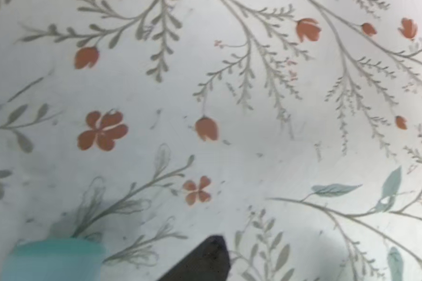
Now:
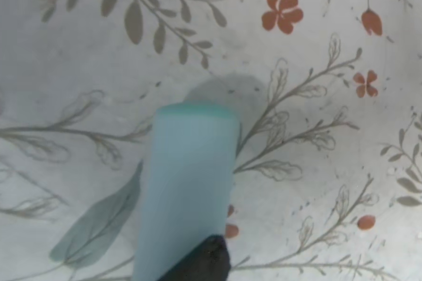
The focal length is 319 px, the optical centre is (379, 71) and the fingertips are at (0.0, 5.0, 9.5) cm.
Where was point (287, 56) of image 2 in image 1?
[105, 174]
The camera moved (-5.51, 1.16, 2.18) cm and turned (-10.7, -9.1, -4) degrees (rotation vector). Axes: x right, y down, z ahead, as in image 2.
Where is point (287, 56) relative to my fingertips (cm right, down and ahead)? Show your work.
Same point in image 1: (105, 174)
Lens distortion: small
Without the rotation = (105, 174) rotated by (10.7, 9.1, 4) degrees = (187, 89)
Disparity in x = 187 - 287 = -100 px
Pixels from centre = 187 - 379 = -192 px
Depth = (focal length × move right - pixels from centre × move ahead) / disparity = (319 × (-5.51) - (-192) × 2.18) / (-100) = (-1757.69 - (-418.56)) / (-100) = -1339.13 / (-100) = 13.4 cm
Right of the camera = (x - centre x) × depth / focal length = (287 - 379) × 13.4 / 319 = -3.9 cm
Down from the camera = (y - centre y) × depth / focal length = (56 - 71) × 13.4 / 319 = -0.6 cm
From the fingertips = (right, down, depth) - fingertips = (-3.9, -0.6, 13.4) - (0.0, 5.0, 9.5) = (-3.9, -5.6, 3.9) cm
Is that point where the fingertips would close? no
